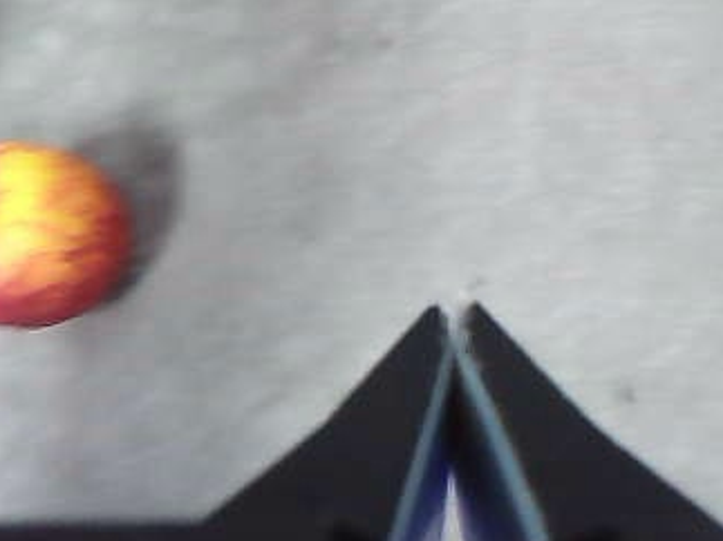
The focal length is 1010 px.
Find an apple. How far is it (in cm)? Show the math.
Position in the image: (21, 240)
Edges: (21, 141), (21, 325)
Size in the image = 325 − 141 = 184 px
Physical size ≈ 7.0 cm
Distance from the camera = focal length × physical size ÷ size in the image = 1010 × 7.0 ÷ 184 = 38.4 cm
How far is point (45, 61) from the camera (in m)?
0.475
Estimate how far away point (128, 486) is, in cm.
39.3
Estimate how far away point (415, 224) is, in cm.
37.1
